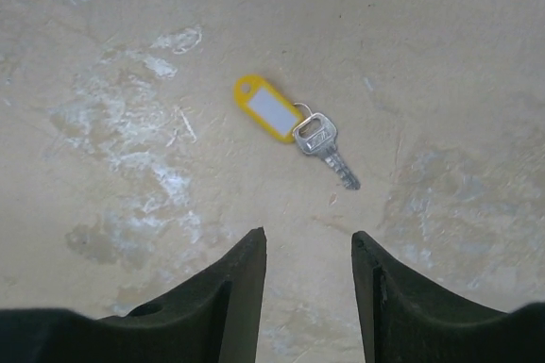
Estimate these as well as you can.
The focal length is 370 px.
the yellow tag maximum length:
4.2 centimeters.
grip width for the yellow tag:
2.2 centimeters.
